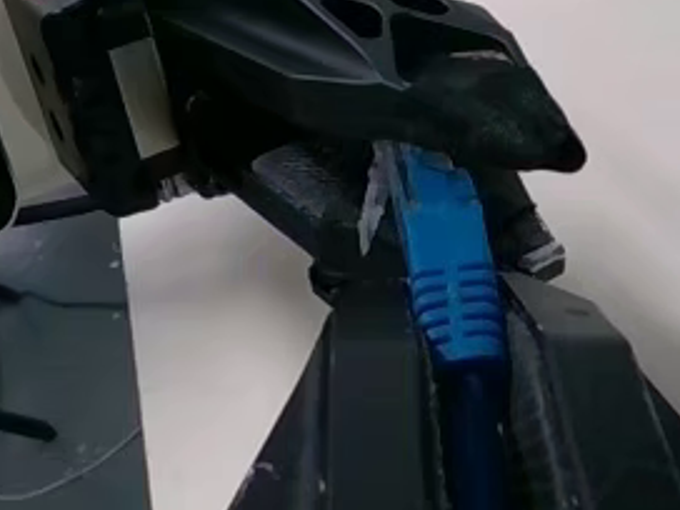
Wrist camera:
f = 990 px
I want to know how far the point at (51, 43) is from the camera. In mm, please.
approx. 154 mm

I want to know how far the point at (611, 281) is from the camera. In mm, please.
approx. 233 mm

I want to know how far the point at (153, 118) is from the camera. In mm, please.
approx. 164 mm

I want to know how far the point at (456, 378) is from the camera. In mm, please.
approx. 82 mm

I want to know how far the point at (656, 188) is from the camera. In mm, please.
approx. 245 mm

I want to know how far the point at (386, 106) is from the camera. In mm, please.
approx. 106 mm

